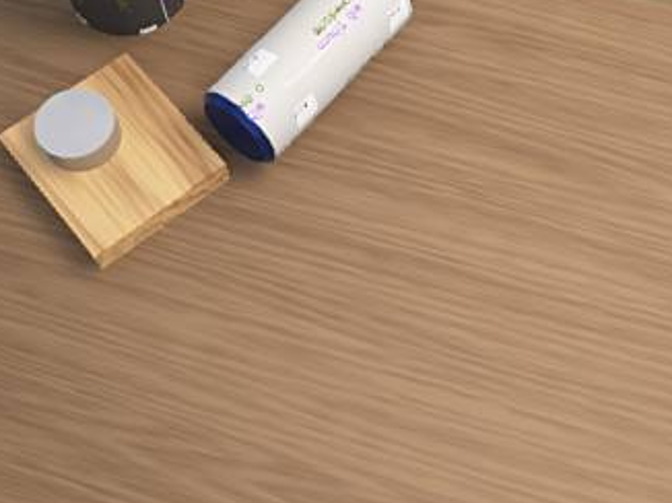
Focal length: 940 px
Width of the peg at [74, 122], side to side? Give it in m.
0.044
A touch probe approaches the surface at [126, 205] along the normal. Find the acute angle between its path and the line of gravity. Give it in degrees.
0
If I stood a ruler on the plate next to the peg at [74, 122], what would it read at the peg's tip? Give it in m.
0.017
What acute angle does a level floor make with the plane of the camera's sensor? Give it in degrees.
23
